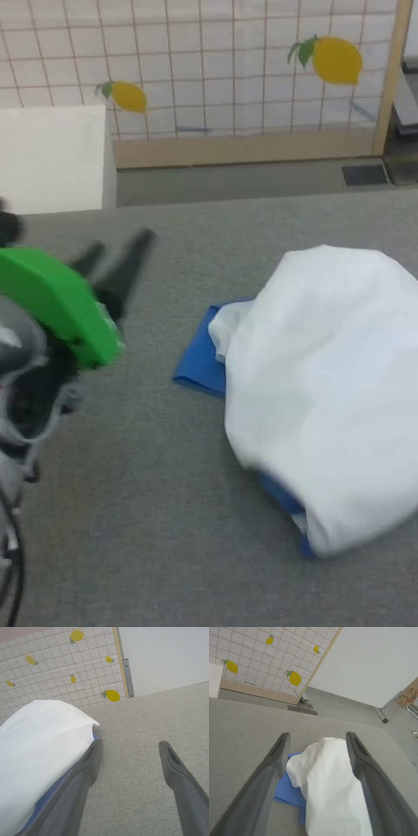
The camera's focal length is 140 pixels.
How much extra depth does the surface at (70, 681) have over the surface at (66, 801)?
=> 82.7 centimeters.
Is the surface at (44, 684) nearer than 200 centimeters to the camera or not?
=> Yep.
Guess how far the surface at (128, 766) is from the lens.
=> 20.8 centimeters.
